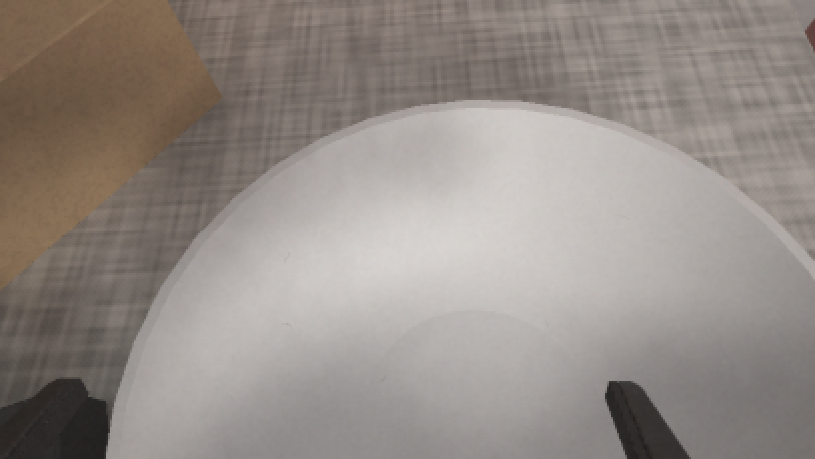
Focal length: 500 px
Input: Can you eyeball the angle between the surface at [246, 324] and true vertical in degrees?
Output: 37°.
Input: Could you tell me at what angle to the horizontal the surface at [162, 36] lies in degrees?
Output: 90°.
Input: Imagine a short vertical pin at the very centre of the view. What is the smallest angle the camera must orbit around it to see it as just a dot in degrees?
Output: 29°.
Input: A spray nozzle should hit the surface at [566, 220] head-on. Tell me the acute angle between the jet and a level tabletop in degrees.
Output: 40°.
